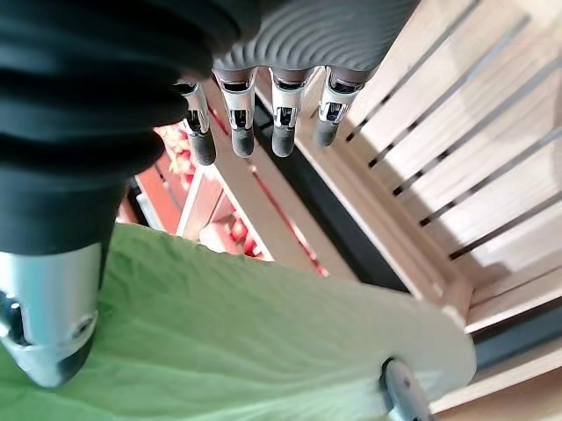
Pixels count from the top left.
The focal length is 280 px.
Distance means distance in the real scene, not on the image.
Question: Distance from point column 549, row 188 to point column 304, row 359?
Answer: 53.0 centimeters

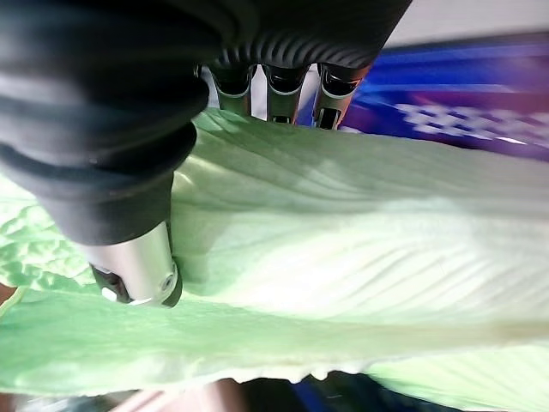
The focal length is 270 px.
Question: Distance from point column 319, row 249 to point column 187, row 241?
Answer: 4.9 centimeters

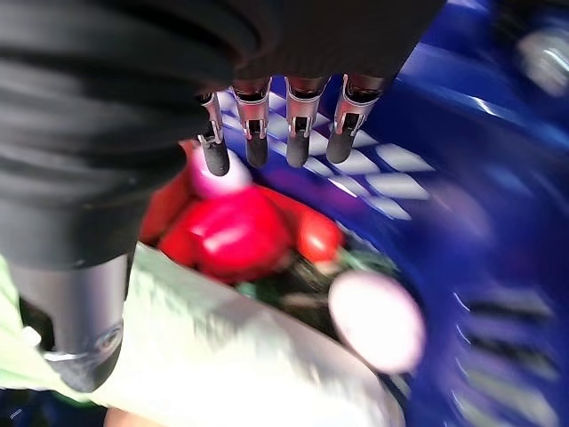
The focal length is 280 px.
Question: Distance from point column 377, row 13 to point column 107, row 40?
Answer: 5.7 centimeters

